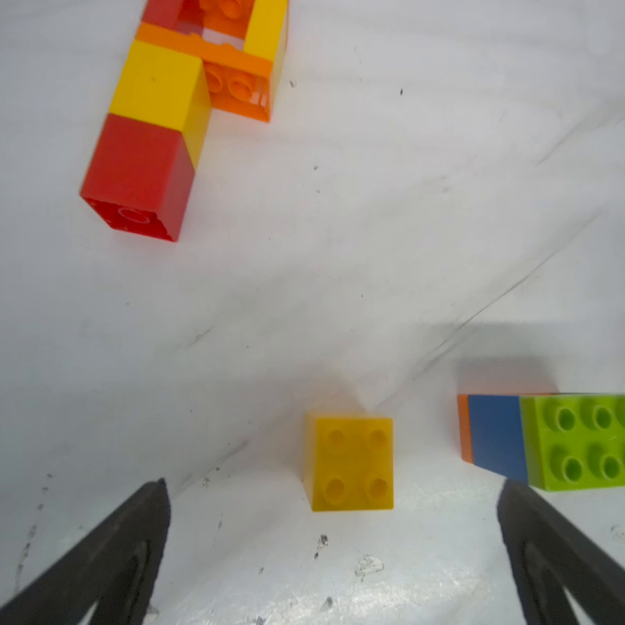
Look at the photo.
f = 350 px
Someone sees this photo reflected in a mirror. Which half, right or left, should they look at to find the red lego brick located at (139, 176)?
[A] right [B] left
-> A
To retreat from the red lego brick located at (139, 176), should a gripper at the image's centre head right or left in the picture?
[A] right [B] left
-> A
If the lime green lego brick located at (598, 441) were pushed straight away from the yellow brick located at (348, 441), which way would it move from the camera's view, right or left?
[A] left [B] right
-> B
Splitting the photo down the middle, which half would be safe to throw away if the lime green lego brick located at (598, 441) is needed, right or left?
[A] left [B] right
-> A
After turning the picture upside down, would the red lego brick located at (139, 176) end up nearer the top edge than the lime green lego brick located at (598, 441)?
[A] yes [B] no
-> B
